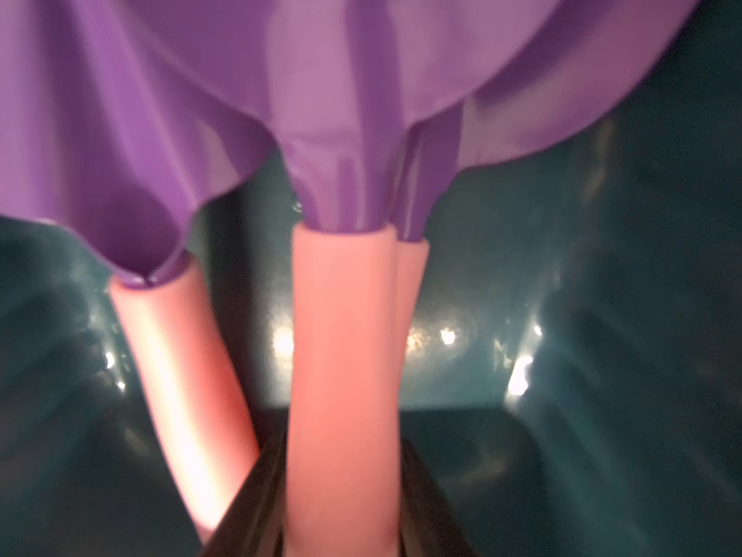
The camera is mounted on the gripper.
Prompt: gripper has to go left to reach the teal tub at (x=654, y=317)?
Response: nope

